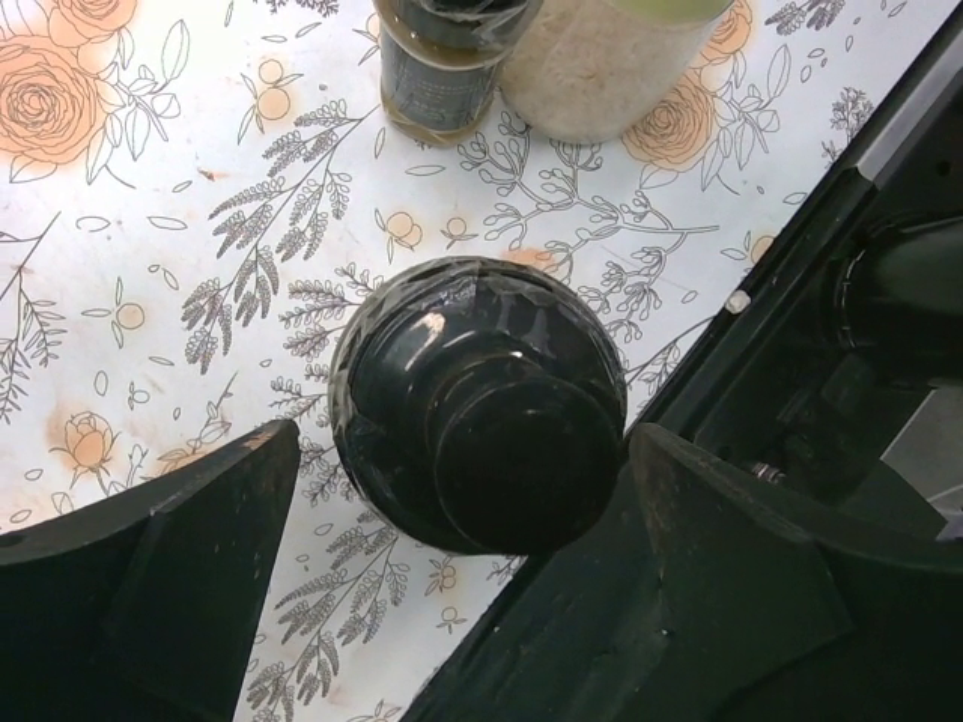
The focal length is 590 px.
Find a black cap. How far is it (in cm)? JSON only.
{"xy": [479, 394], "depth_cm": 7.8}
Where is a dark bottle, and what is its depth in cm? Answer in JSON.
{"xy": [441, 68], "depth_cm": 14.1}
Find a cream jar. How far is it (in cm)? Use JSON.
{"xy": [599, 63], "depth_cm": 16.3}
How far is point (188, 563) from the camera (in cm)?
9.4
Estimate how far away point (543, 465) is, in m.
0.08
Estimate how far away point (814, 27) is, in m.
0.22
